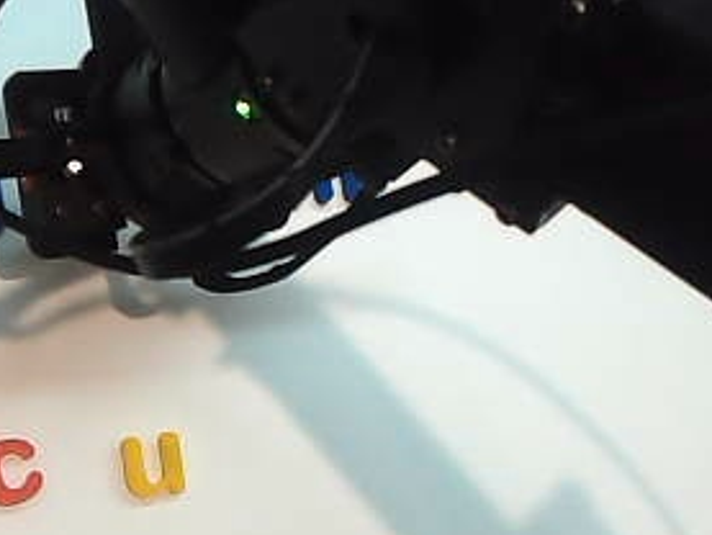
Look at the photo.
What's the camera depth reading for pixel <692, 392>?
It's roughly 546 mm from the lens.
Which has the larger depth value, pixel <433, 495> or pixel <217, 255>?
I think pixel <433, 495>.
What's the camera's distance to pixel <651, 57>?
Looks like 190 mm.
Give the depth of pixel <685, 376> relative to the camera.
Depth: 547 mm.
Depth of pixel <232, 415> from the viewer?
The camera is 453 mm from pixel <232, 415>.
How far away from the viewer does pixel <440, 451> sit?
The depth is 487 mm.
